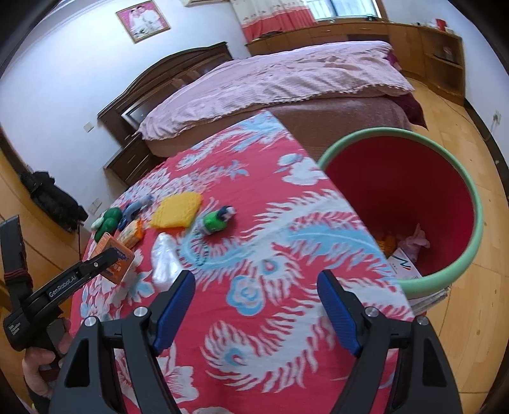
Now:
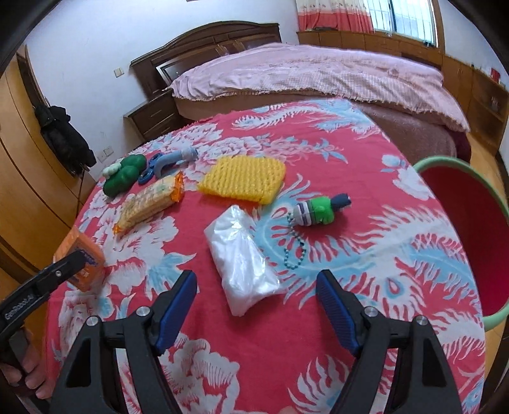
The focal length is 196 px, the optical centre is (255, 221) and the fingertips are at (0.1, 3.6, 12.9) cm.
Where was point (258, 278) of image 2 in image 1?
[173, 274]
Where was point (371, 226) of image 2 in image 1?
[255, 222]
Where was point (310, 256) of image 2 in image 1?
[211, 255]
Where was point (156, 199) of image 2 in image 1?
[126, 239]
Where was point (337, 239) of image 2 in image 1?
[228, 239]
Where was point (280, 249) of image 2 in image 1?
[194, 254]
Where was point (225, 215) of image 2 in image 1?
[157, 240]
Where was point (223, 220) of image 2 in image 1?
[156, 243]
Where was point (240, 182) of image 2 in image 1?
[170, 215]
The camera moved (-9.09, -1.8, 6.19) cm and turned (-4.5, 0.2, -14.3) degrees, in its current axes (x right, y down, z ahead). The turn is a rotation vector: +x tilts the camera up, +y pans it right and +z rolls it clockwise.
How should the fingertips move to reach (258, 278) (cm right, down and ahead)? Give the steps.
Match in image 1: (173, 274)
Lens distortion: too large to triangulate
Estimated depth ~ 11.3 cm
Right of the camera = (x - centre x) * depth / focal length = (258 - 255) * 11.3 / 196 = 0.2 cm
Down from the camera = (y - centre y) * depth / focal length = (278 - 221) * 11.3 / 196 = 3.3 cm
From the fingertips = (right, down, depth) - fingertips = (0.2, 3.3, 11.3) - (0.1, 3.6, 12.9) = (0.1, -0.3, -1.6) cm
Between the fingers? yes
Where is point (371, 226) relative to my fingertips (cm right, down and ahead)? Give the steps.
Match in image 1: (255, 222)
Lens distortion: too large to triangulate
Estimated depth ~ 13.5 cm
Right of the camera ~ 9.2 cm
Down from the camera ~ 0.4 cm
From the fingertips = (right, down, depth) - fingertips = (9.2, 0.4, 13.5) - (0.1, 3.6, 12.9) = (9.1, -3.2, 0.6) cm
Between the fingers? no
